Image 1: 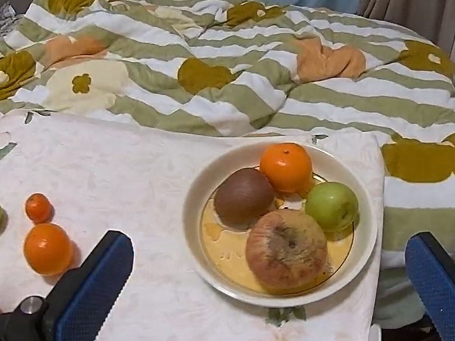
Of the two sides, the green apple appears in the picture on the right.
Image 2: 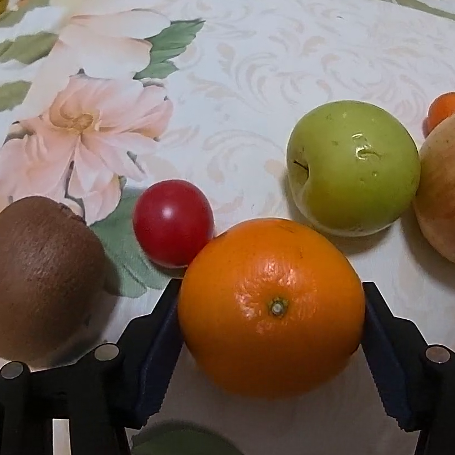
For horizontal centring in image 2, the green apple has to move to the left.
